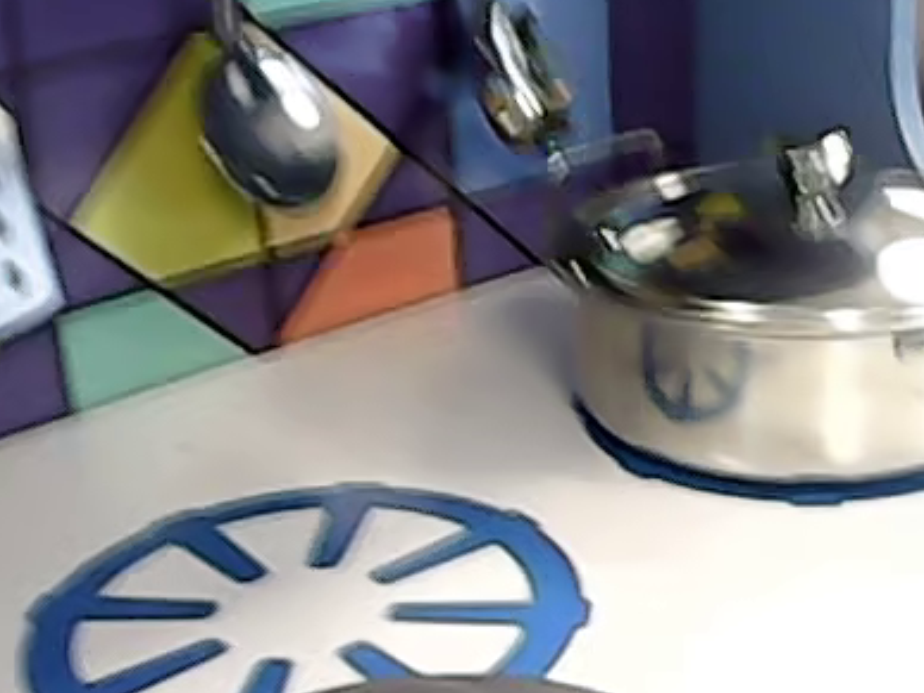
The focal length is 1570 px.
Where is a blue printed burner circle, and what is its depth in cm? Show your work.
Pixel: (241, 606)
Edges: (25, 670), (559, 548)
Size in pixels = √((559 - 25)² + (670 - 548)²) = 548 px
True size ≈ 10.0 cm
Distance = focal length · true size / size in pixels = 1570 · 10.0 / 548 = 28.6 cm
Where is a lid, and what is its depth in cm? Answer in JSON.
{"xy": [791, 244], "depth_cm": 31.7}
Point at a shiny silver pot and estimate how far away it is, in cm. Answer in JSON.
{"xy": [796, 320], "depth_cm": 29.6}
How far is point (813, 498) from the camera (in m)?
0.308
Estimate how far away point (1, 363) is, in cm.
36.2
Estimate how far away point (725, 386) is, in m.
0.304
